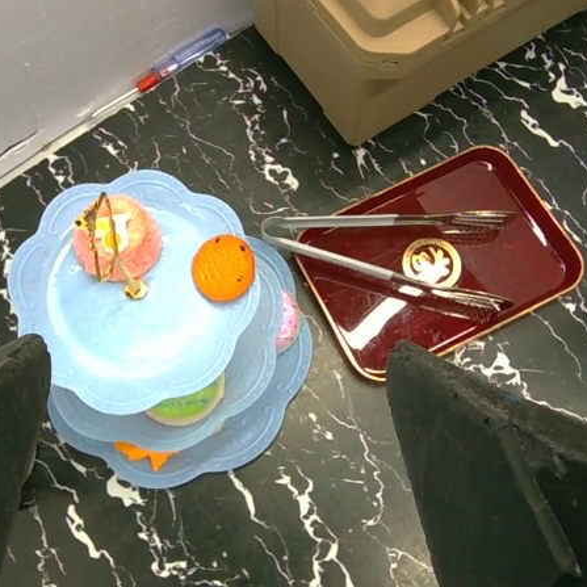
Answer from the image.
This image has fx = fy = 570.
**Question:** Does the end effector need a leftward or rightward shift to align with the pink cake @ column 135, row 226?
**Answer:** left

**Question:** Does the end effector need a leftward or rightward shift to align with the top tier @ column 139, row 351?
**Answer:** left

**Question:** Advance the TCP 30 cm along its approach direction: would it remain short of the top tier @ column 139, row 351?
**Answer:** No.

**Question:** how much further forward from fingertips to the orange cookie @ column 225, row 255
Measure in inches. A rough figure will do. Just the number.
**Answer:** 6

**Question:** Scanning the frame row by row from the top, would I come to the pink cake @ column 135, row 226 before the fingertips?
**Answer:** Yes.

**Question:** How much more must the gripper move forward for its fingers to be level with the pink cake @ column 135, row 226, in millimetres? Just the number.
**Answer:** 164

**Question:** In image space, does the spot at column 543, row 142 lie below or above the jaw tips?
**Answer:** Above.

